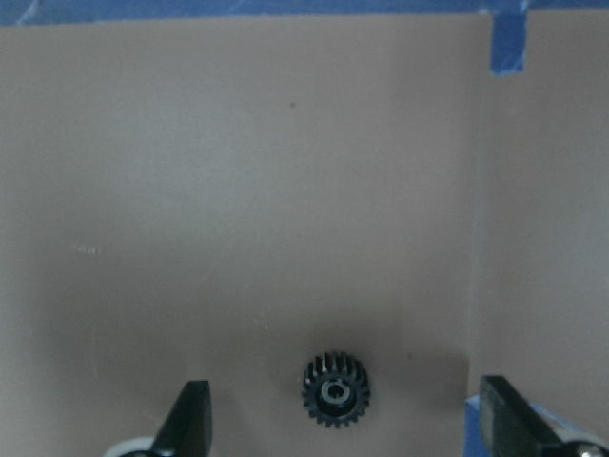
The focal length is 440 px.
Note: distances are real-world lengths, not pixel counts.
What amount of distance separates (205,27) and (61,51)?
44mm

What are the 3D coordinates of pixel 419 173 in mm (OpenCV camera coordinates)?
(34, -17, 135)

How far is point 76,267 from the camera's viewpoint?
0.144 meters

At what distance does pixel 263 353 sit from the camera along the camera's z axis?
14.8cm

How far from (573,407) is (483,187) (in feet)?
0.269

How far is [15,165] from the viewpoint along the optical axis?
0.454 ft

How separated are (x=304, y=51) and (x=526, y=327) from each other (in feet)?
0.367

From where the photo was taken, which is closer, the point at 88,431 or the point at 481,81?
the point at 481,81

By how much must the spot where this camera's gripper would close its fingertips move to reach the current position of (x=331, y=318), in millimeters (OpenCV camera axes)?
(-4, -28, -15)

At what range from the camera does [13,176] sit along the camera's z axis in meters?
0.139

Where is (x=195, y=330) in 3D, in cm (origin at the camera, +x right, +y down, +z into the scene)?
(-3.7, 3.3, 14.7)

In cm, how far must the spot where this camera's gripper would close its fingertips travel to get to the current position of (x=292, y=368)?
2.3

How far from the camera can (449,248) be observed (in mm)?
139

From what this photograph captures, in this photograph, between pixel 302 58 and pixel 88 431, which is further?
pixel 88 431

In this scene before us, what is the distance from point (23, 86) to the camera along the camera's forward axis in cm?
13.4

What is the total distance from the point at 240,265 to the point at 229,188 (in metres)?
0.025

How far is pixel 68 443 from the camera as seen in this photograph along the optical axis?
156 millimetres

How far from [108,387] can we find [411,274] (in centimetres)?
11.0

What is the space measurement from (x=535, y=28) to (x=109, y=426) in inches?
7.37

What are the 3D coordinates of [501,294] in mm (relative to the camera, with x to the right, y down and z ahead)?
(63, 21, 142)

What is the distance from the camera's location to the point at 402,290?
142 mm

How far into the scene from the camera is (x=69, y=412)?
15.4 cm

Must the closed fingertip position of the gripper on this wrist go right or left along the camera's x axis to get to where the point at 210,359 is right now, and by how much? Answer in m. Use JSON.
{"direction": "left", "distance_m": 0.045}
